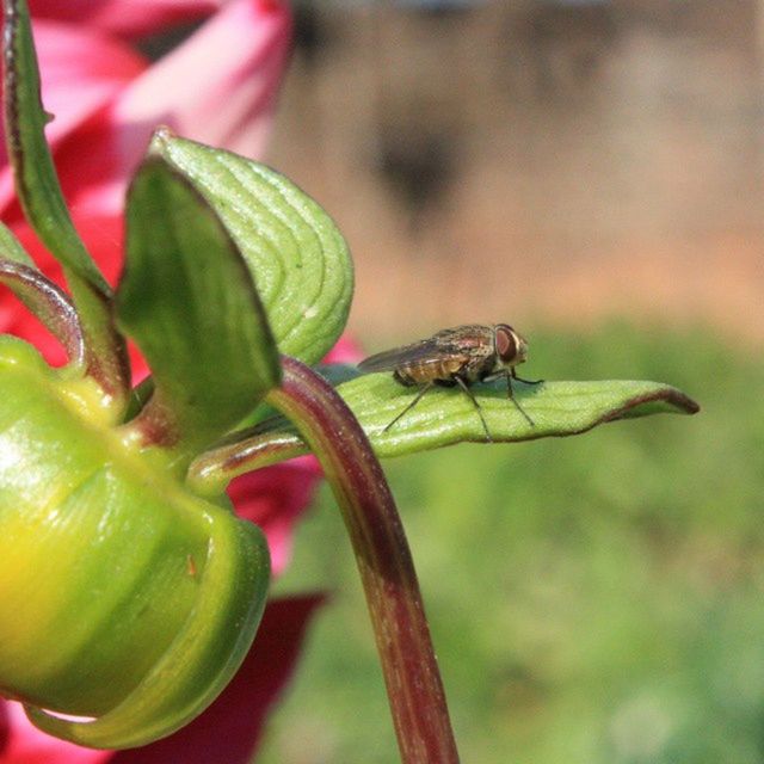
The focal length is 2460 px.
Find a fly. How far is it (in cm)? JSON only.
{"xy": [456, 362], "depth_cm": 11.7}
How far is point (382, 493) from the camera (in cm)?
9.7
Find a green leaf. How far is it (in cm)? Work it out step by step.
Pixel: (451, 417)
Opposite edges: (190, 467), (691, 399)
Apparent size = √((691 - 190)² + (467 - 399)²) = 506 px
True size ≈ 2.2 cm
Depth = focal length × true size / apparent size = 2460 × 2.2 / 506 = 10.7 cm
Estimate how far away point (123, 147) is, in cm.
14.7
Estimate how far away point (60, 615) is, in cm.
10.0
